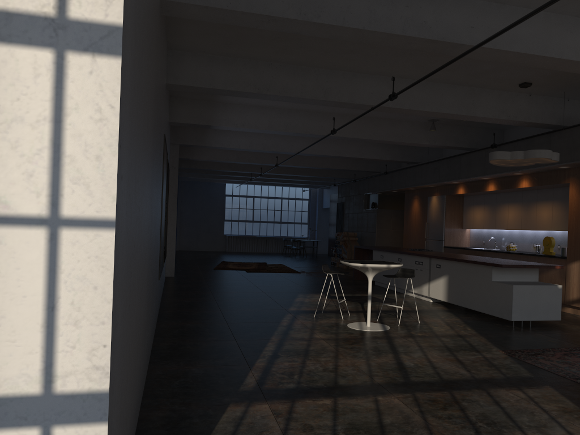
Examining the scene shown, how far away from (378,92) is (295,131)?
3.00 metres

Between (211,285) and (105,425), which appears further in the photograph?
(211,285)

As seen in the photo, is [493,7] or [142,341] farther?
[493,7]

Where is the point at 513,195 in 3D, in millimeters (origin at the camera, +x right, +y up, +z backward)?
(4761, 786, -11819)

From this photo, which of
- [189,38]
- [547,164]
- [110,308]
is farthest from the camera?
[547,164]

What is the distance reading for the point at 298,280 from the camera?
13455 millimetres

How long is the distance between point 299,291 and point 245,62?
5198mm

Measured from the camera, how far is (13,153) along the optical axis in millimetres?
1733

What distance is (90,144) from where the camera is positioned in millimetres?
1797

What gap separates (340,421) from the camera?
3.69 meters

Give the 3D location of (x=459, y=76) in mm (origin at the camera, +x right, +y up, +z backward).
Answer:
(2397, 2473, -8146)

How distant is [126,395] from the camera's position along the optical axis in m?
2.53

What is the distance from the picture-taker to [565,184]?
9.70 meters

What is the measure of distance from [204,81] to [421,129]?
5867 mm

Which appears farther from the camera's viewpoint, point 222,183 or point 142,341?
point 222,183

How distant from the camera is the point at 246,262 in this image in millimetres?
18879

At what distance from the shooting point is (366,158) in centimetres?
1452

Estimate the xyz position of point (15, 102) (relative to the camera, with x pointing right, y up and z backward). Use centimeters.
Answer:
(-102, 44, -173)

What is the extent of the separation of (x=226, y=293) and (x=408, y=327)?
14.1 ft

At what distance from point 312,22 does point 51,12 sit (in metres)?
3.62

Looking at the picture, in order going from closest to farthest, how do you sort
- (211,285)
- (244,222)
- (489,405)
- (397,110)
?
1. (489,405)
2. (397,110)
3. (211,285)
4. (244,222)

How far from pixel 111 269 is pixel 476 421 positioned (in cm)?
309

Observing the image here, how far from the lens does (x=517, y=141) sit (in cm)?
1014
